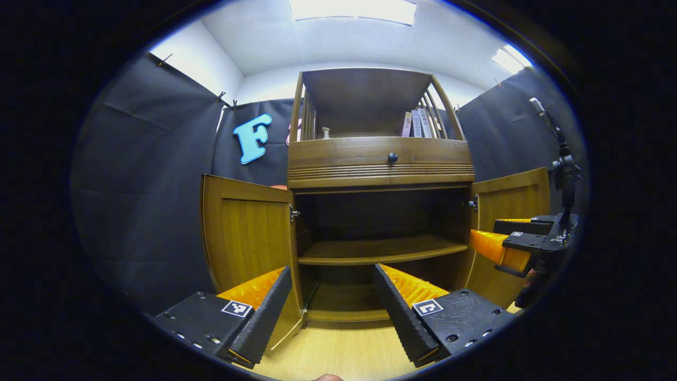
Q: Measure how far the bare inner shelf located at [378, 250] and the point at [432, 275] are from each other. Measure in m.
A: 0.376 m
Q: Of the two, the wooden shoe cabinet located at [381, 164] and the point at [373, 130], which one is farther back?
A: the point at [373, 130]
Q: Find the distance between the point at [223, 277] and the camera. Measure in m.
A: 0.167 m
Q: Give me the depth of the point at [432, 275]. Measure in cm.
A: 58.3 cm
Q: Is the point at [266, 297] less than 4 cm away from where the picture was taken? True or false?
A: false
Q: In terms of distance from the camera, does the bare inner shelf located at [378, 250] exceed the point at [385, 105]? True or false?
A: false
